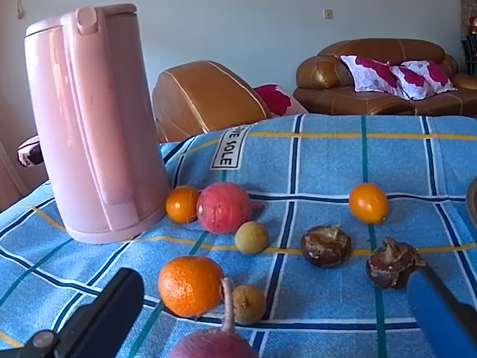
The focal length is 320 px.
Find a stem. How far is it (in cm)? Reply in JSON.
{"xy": [227, 328], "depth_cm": 14.1}
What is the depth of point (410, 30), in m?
3.089
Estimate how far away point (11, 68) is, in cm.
156.6
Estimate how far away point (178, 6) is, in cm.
204.3
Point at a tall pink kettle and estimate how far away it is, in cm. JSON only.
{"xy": [85, 67], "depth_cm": 17.9}
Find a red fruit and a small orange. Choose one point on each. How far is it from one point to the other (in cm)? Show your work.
Red fruit: pixel (224, 206), depth ≈ 27.6 cm
Small orange: pixel (189, 285), depth ≈ 19.5 cm
Offset across the image ≈ 4.7 cm
Depth offset = 27.6 - 19.5 = 8.1 cm
Total distance = sqrt(offset across the image^2 + depth offset^2) = sqrt(4.7^2 + 8.1^2) = 9.4 cm
